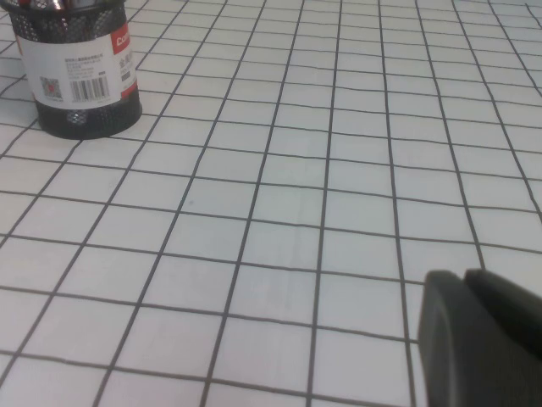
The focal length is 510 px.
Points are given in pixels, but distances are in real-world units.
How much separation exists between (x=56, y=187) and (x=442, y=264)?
26.1 centimetres

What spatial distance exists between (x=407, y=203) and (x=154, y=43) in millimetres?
337

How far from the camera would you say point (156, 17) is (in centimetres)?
60.6

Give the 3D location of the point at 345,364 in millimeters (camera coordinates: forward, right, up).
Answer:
(257, 41, -78)

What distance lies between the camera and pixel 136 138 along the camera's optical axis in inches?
16.09

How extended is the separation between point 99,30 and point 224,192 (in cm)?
14.2

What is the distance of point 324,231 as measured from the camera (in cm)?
33.0

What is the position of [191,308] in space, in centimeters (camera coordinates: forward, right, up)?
(28.2, -4.0, -5.4)

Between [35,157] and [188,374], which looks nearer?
[188,374]

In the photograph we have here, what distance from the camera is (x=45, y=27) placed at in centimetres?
34.7

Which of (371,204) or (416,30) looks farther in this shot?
(416,30)

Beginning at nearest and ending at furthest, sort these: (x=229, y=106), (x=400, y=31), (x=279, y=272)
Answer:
(x=279, y=272) → (x=229, y=106) → (x=400, y=31)

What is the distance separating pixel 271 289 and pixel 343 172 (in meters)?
0.13

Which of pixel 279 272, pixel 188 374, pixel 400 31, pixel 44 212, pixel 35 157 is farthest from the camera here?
pixel 400 31

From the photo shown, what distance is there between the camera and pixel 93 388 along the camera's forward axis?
24.4cm

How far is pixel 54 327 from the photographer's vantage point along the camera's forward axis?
27.0 centimetres

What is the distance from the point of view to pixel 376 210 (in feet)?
1.14

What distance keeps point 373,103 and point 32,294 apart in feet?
1.05

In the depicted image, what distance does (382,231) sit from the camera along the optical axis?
1.091 feet

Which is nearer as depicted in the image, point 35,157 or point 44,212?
point 44,212

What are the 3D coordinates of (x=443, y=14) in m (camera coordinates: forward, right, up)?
(0.635, 0.220, 0.239)

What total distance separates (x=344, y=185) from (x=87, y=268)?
0.598 ft

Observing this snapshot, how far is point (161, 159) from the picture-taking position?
1.273 ft
